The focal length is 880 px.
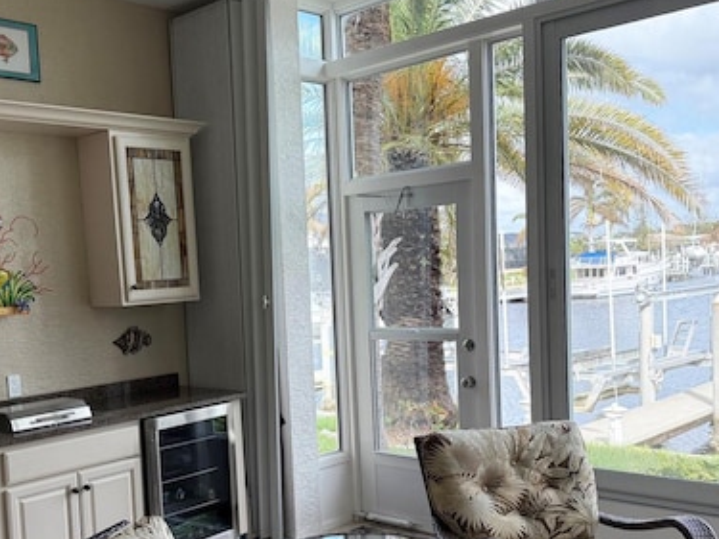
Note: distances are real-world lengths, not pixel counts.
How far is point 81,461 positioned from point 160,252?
3.97 feet

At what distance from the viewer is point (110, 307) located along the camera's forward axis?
4.49m

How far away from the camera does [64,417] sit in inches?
148

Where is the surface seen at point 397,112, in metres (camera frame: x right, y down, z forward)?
(0.20, -0.85, 4.89)

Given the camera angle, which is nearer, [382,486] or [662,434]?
[662,434]

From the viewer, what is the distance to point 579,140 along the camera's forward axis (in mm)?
4127

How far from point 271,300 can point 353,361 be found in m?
0.78

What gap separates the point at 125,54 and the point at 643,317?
2.92 m

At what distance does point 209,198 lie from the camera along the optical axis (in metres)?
4.75

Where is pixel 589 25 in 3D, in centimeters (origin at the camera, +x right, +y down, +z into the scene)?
(99, -106, 408)

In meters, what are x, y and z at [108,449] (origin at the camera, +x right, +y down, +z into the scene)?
(-1.14, 0.82, 3.85)

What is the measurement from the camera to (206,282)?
4800 millimetres

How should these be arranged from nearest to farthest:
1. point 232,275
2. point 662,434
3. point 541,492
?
1. point 541,492
2. point 662,434
3. point 232,275

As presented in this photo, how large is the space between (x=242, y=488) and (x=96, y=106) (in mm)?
2134

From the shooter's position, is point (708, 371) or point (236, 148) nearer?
point (708, 371)

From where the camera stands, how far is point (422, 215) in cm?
480

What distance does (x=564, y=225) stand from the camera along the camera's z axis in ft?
13.6

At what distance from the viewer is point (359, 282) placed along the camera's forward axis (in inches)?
199

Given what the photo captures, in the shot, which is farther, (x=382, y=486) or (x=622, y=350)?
(x=382, y=486)

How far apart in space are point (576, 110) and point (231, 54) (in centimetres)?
175

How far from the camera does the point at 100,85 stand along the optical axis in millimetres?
4551

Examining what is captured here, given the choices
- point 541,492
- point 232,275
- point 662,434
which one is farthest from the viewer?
point 232,275

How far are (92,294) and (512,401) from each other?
2.22 metres
